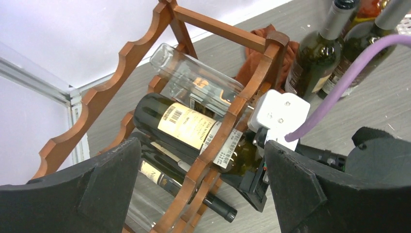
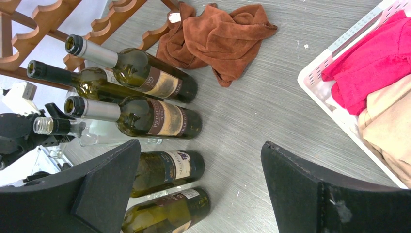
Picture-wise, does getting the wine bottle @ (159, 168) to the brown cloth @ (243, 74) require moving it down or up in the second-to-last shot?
up
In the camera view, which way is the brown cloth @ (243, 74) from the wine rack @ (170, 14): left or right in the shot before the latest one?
right
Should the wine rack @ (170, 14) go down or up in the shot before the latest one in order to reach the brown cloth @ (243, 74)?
down
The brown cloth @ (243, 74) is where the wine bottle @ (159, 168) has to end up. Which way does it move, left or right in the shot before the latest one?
right
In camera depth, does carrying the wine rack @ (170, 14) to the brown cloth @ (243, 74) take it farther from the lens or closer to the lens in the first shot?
farther
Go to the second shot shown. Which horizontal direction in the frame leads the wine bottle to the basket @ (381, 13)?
right
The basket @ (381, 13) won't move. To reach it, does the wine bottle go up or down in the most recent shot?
up
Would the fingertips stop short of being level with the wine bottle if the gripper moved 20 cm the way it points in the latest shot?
no
